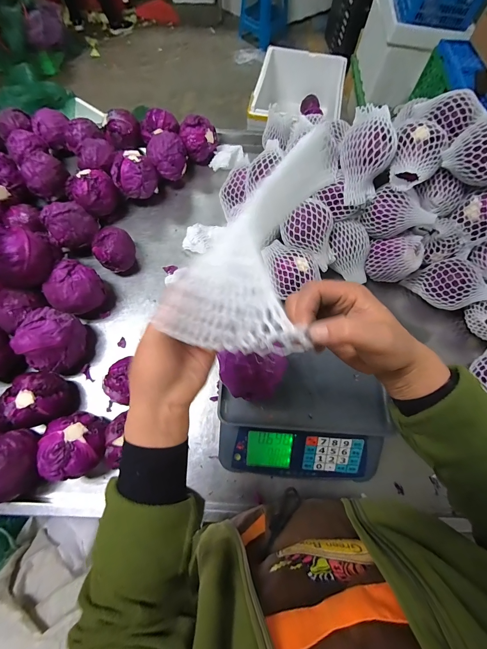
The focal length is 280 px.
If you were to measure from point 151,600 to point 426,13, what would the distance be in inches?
91.88

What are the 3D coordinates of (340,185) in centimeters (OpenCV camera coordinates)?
(22.5, -32.4, 64.3)

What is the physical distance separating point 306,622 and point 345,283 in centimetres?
26.4

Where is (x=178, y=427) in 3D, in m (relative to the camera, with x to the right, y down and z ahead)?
(-0.063, 0.100, 0.270)

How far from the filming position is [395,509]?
0.346 meters

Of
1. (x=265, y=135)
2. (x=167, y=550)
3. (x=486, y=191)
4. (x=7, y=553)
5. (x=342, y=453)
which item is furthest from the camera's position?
(x=7, y=553)

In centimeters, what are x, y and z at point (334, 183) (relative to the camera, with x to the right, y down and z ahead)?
(21.5, -33.1, 65.0)

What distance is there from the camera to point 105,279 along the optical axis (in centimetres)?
74.5

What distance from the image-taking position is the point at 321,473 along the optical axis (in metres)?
0.556

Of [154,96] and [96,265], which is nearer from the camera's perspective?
[96,265]

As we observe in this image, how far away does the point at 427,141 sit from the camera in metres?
0.599

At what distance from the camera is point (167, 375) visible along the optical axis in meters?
0.254

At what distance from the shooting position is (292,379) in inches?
21.67

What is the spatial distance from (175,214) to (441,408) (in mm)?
813

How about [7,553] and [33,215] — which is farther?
[7,553]

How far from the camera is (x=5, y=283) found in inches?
22.94

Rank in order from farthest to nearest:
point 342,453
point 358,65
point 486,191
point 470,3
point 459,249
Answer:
point 358,65
point 470,3
point 459,249
point 486,191
point 342,453

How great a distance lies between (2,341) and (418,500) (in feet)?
3.053

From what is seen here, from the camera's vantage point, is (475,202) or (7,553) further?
(7,553)

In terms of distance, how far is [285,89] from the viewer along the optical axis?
61.46 inches

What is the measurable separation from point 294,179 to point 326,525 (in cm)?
43.8

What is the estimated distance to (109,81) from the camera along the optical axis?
1882 mm

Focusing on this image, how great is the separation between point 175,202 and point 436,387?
0.836 m
